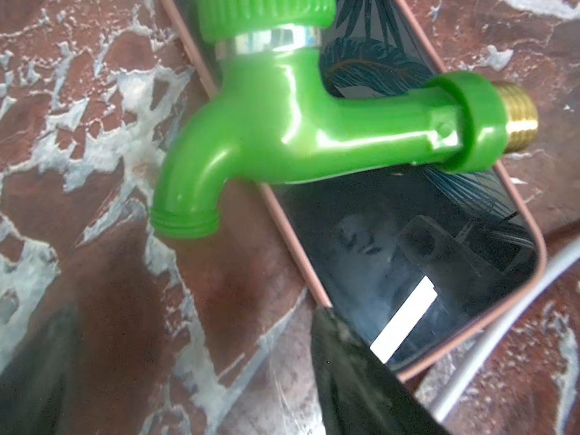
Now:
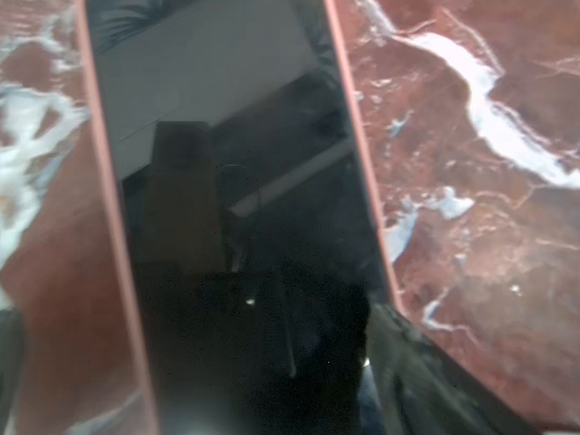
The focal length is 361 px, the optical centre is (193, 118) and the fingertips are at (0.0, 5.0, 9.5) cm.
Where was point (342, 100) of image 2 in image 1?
[391, 2]
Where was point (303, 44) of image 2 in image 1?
out of view
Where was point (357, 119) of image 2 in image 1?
[409, 13]
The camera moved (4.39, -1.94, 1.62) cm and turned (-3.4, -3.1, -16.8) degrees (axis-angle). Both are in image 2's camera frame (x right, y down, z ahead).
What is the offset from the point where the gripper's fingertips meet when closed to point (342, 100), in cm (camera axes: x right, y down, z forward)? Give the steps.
Match in image 1: (391, 2)
Lens distortion: small
Without the rotation = (391, 2) rotated by (3.4, 3.1, 16.8) degrees = (451, 43)
Shift in x = 451 − 342 = 109 px
Pixels from centre = 451 − 193 = 258 px
Depth = (focal length × move right − pixels from centre × move ahead) ÷ shift = (361 × 4.39 − 258 × 1.62) ÷ 109 = (1584.79 − 417.96) ÷ 109 = 1166.83 ÷ 109 = 10.7 cm
Right of the camera = (x − centre x) × depth ÷ focal length = (342 − 193) × 10.7 ÷ 361 = 4.4 cm
Down from the camera = (y − centre y) × depth ÷ focal length = (100 − 118) × 10.7 ÷ 361 = -0.5 cm
Offset = (right, down, depth) − fingertips = (4.4, -0.5, 10.7) − (0.0, 5.0, 9.5) = (4.4, -5.5, 1.2) cm
If I closed now, would that point be between the fingertips? no
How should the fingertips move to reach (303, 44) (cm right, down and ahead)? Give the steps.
Match in image 1: out of view, so can't triangulate
Depth by eye ≈ 10.8 cm
Right of the camera = (x − centre x) × depth ÷ focal length = (303 − 193) × 10.8 ÷ 361 = 3.3 cm
Down from the camera = (y − centre y) × depth ÷ focal length = (44 − 118) × 10.8 ÷ 361 = -2.2 cm
Offset = (right, down, depth) − fingertips = (3.3, -2.2, 10.8) − (0.0, 5.0, 9.5) = (3.3, -7.2, 1.3) cm
If I closed now, would that point be between the fingertips? no
